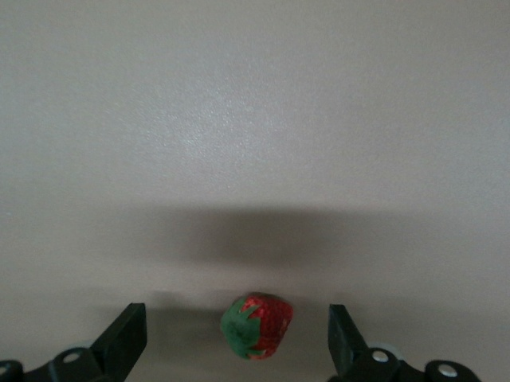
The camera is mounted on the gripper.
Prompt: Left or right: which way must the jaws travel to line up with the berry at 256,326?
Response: Right for the berry at 256,326.

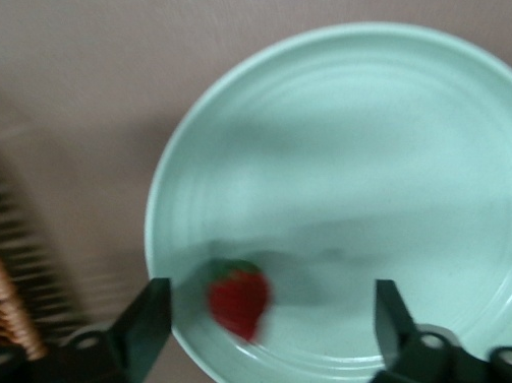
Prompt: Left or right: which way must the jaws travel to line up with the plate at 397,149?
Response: Right for the plate at 397,149.

